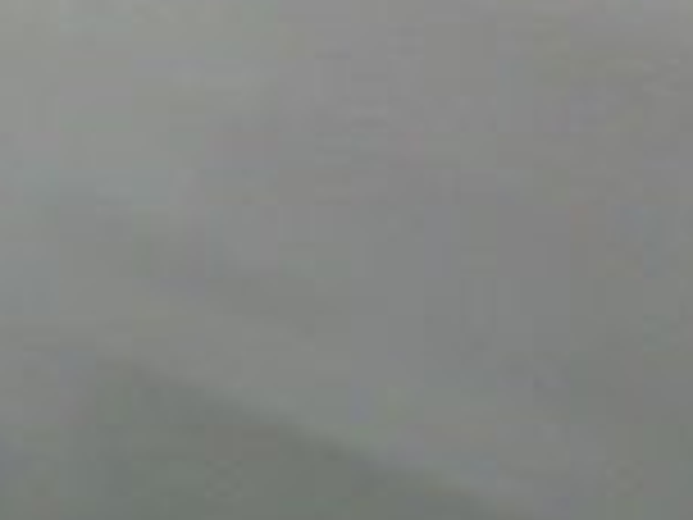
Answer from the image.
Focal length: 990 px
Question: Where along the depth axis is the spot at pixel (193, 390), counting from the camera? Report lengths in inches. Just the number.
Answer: 4.6

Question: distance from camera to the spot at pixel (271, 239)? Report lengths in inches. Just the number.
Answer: 4.9

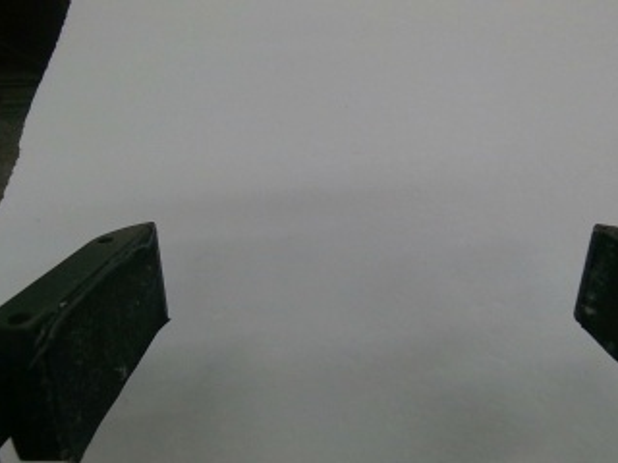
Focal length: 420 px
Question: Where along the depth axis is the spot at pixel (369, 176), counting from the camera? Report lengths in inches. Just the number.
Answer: 7.8

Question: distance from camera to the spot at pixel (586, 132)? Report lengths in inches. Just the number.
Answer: 8.5

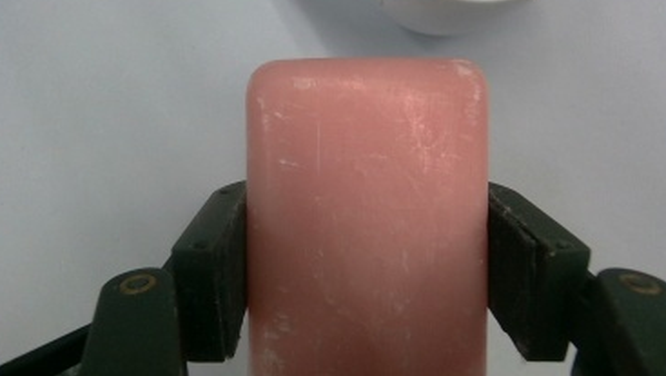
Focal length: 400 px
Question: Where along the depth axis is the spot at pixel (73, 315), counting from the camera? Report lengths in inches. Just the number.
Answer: 6.1

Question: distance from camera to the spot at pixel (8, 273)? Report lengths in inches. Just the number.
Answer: 6.2

